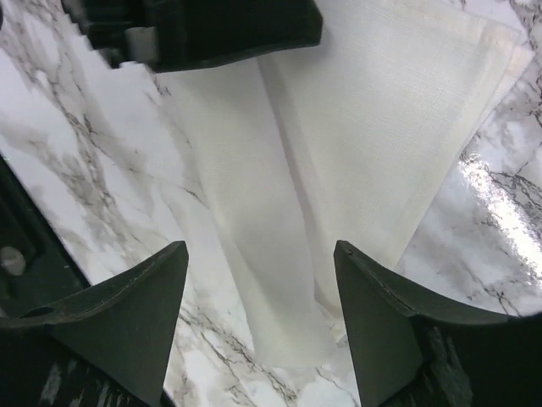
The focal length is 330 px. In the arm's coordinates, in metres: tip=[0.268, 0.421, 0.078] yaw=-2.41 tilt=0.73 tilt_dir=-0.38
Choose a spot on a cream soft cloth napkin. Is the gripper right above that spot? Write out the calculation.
Cream soft cloth napkin: pixel (326, 143)
Spot straight below the gripper: (297, 217)
Error right in the image ~ 0.015 m
Error up in the image ~ 0.044 m
Image right, in the arm's axes = (cos(yaw), sin(yaw)) = (cos(-2.41), sin(-2.41)) = (-0.744, -0.668)
Image up, in the arm's axes = (-sin(yaw), cos(yaw)) = (0.668, -0.744)
Move = error right * image right + error up * image up = 0.015 * (-0.744, -0.668) + 0.044 * (0.668, -0.744) = (0.018, -0.043) m
Goal = tip + move = (0.268, 0.421) + (0.018, -0.043) = (0.286, 0.378) m
Length of the move = sqrt(0.018**2 + (-0.043)**2) = 0.047 m
Lined up (within 0.02 m)? 0.047 >= 0.02, so no
